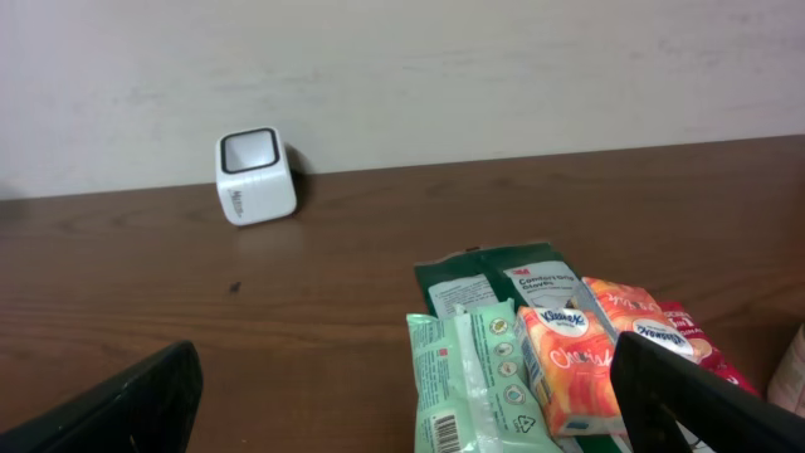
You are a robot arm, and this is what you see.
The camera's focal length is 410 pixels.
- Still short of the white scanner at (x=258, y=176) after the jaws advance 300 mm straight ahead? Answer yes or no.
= Yes.
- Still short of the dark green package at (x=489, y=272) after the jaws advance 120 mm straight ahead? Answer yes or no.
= Yes.
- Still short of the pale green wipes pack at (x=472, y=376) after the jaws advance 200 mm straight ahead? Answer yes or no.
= No.
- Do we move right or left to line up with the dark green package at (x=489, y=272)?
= right
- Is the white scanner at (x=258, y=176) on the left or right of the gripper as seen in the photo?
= left
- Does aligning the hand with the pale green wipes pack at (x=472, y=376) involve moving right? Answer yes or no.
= Yes.
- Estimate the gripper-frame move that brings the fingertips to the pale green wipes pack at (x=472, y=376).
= 45 mm to the right, 122 mm down and 121 mm forward.
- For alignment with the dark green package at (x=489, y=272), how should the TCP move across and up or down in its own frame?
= 81 mm to the right and 122 mm down.
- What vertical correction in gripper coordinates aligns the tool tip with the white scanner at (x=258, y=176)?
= 78 mm down.
